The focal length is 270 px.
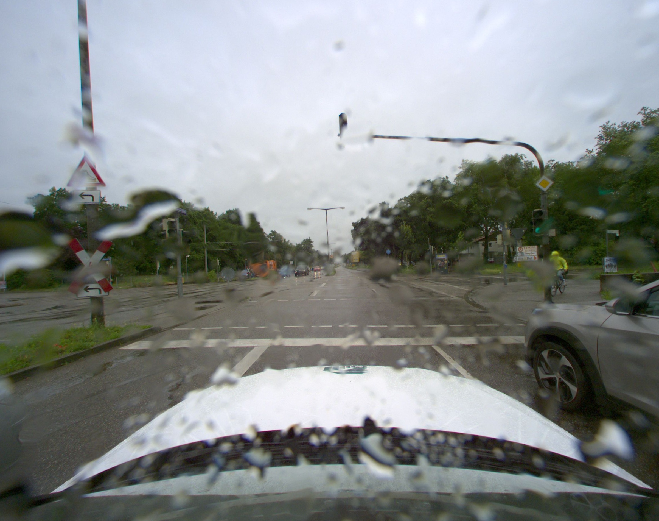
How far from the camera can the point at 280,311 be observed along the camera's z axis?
896 centimetres

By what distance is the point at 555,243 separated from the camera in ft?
104

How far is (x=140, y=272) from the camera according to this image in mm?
6946

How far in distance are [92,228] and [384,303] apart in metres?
74.4

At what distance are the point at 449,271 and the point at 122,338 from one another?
98.6ft

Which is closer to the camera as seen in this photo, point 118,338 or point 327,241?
point 118,338

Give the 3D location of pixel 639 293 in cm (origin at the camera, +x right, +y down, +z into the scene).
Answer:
(254, 27, 205)

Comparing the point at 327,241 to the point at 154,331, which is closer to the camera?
the point at 154,331

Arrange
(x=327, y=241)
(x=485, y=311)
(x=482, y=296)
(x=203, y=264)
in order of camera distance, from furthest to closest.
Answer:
(x=203, y=264), (x=327, y=241), (x=482, y=296), (x=485, y=311)

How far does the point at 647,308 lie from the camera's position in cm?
193

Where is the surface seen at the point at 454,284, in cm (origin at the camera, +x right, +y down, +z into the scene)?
(828, 153, 1718)

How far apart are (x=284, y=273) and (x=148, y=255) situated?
1494 inches

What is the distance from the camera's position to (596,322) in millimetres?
2233

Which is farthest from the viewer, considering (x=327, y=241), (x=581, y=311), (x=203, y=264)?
(x=203, y=264)

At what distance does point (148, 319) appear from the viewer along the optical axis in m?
6.90

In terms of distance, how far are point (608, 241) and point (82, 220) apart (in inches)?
3525

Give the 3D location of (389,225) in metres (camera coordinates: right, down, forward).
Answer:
(9.79, -5.64, 42.68)

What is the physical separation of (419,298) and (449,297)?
1.63m

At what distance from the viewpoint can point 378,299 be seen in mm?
11283

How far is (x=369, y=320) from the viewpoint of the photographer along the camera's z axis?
732 centimetres

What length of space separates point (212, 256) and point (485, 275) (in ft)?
184

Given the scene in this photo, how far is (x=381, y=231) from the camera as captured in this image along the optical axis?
160 ft

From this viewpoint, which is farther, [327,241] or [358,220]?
[358,220]
